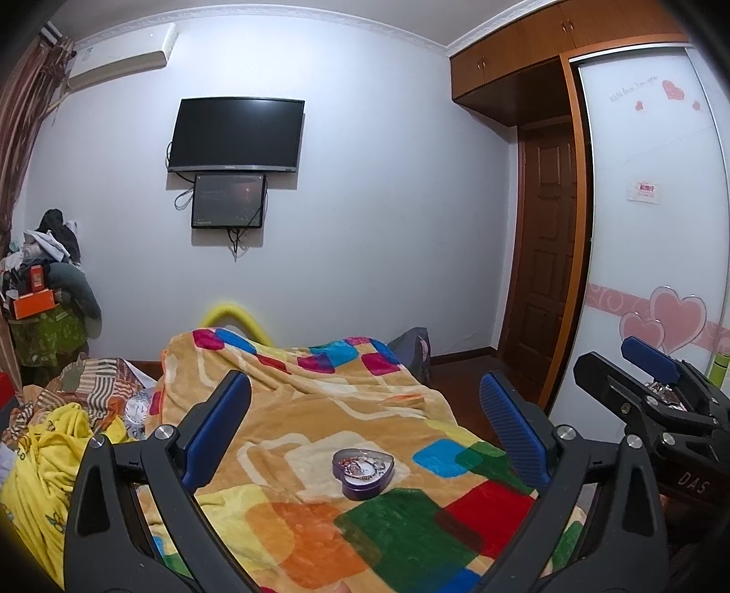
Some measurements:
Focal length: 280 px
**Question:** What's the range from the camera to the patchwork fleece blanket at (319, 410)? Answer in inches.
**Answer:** Estimated at 21.3 in.

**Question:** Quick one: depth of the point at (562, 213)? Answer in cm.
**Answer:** Maybe 157.4 cm.

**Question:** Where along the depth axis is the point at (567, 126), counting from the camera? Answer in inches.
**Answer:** It's 53.8 in away.

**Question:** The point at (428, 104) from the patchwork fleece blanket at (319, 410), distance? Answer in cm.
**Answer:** About 196.8 cm, straight-line.

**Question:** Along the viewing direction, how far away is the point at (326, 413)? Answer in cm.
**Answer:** About 53.7 cm from the camera.

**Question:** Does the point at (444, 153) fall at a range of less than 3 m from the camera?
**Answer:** Yes.

